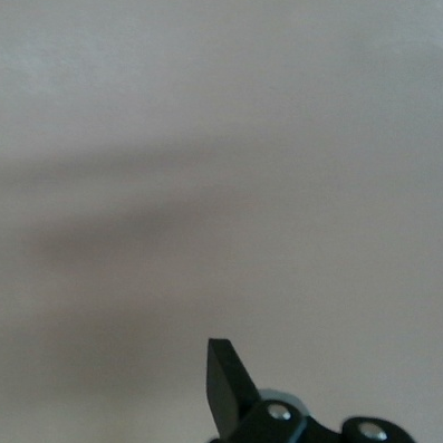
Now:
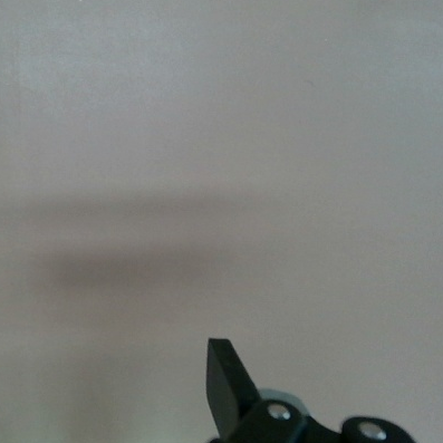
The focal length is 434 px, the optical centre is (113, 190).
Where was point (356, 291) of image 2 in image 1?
[374, 323]
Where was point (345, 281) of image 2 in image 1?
[362, 314]
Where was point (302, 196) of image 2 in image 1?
[313, 237]
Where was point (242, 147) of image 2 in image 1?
[248, 195]
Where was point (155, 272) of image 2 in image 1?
[171, 330]
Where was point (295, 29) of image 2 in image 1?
[291, 69]
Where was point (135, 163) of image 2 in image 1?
[140, 224]
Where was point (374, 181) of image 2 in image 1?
[383, 213]
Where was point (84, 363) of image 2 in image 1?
[107, 427]
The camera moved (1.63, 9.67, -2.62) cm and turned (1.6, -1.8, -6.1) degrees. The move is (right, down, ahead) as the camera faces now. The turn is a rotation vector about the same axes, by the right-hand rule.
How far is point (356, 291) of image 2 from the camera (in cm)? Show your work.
Match in image 1: (374, 323)
Lens distortion: small
With the camera's turn undone = (374, 323) rotated by (-1.6, 1.8, 6.1) degrees = (379, 368)
Disparity in y = 368 - 291 = 77 px
Pixels from centre = 368 - 190 = 178 px
Depth = (focal length * move down - pixels from centre * move ahead) / disparity = (434 * 9.67 - 178 * (-2.62)) / 77 = (4196.78 - (-466.36)) / 77 = 4663.14 / 77 = 60.6 cm
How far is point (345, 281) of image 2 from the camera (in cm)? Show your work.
Match in image 1: (362, 314)
Lens distortion: small
With the camera's turn undone = (362, 314) rotated by (-1.6, 1.8, 6.1) degrees = (367, 357)
Disparity in y = 357 - 281 = 76 px
Pixels from centre = 357 - 190 = 167 px
Depth = (focal length * move down - pixels from centre * move ahead) / disparity = (434 * 9.67 - 167 * (-2.62)) / 76 = (4196.78 - (-437.54)) / 76 = 4634.32 / 76 = 61.0 cm
